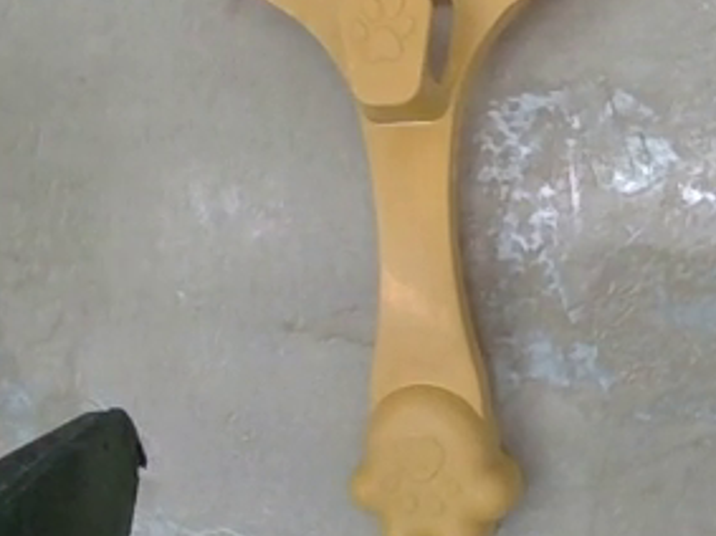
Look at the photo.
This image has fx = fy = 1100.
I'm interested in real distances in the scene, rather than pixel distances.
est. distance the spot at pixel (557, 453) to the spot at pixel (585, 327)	32mm
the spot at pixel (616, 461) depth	264mm
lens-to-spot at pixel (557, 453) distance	267mm
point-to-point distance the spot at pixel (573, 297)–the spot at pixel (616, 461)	42mm
